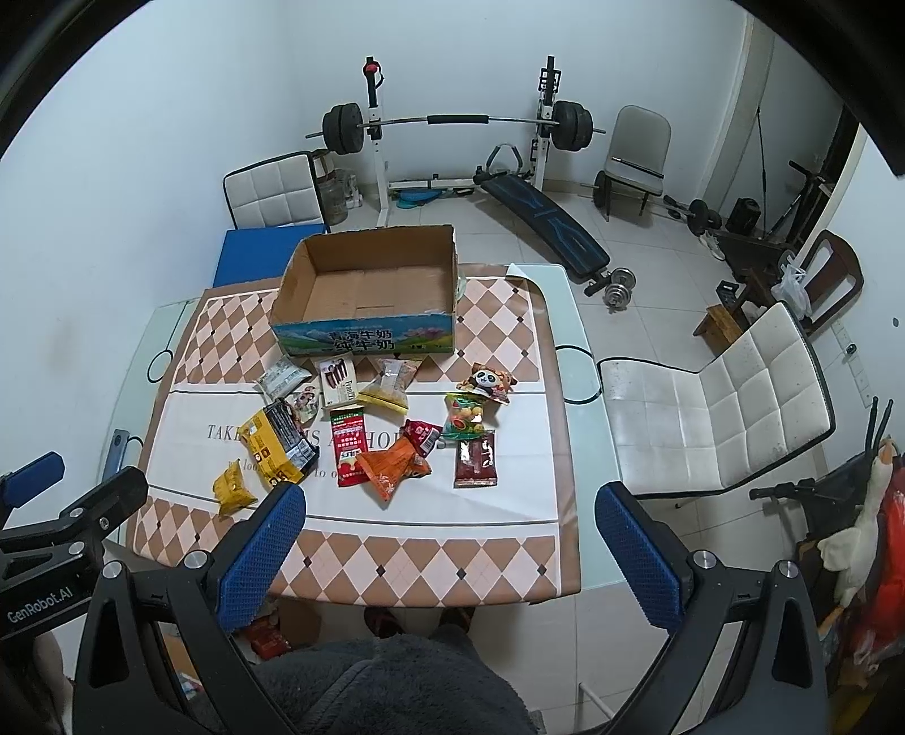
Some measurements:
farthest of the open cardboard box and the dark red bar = The open cardboard box.
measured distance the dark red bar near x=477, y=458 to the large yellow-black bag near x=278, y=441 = 330 millimeters.
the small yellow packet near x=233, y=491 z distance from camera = 482 millimeters.
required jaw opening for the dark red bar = 64 millimeters.
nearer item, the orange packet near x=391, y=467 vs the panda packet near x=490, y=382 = The orange packet.
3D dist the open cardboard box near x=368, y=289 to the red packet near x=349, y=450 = 360 millimeters.
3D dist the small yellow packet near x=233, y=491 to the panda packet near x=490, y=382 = 474 millimeters.
